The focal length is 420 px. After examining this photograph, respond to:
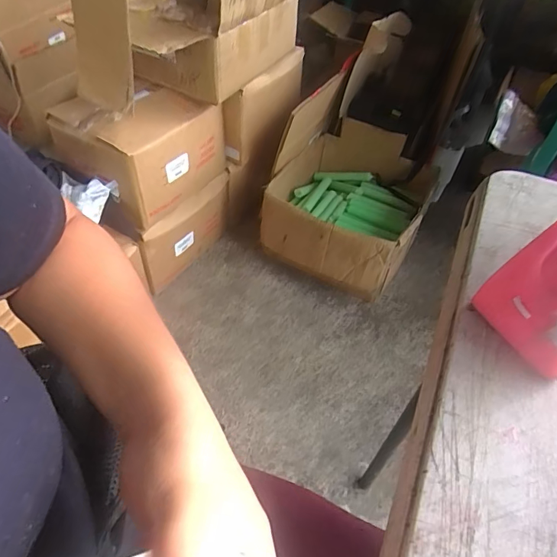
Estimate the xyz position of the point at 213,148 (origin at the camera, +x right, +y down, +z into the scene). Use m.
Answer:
(-0.175, -0.352, 1.136)

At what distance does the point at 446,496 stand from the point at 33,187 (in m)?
0.294

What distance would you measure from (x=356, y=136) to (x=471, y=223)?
40.56 inches

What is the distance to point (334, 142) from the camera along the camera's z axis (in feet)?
4.600

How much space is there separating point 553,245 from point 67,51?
1765mm

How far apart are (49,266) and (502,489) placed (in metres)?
0.307

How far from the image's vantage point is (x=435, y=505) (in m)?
0.230

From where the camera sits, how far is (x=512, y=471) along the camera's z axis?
0.241 meters

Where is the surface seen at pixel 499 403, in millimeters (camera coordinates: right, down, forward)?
(141, 80, 268)

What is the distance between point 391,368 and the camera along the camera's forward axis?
3.669 ft

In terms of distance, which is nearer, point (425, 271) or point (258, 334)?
point (258, 334)

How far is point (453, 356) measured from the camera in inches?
11.51

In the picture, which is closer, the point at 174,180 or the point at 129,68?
the point at 129,68

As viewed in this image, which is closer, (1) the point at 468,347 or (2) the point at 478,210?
(1) the point at 468,347

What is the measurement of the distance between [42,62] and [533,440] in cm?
189.4

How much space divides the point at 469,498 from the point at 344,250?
3.043 feet

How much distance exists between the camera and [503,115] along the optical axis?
65.32 inches

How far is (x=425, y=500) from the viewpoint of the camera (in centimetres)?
23.2

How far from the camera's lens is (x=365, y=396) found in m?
1.051

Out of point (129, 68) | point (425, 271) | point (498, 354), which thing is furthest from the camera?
point (425, 271)

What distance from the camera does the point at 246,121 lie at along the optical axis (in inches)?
47.18

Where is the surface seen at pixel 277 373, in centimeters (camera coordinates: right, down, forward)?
(-0.2, 24.5, 107.7)

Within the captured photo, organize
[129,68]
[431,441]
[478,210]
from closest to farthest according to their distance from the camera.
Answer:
[431,441] < [478,210] < [129,68]
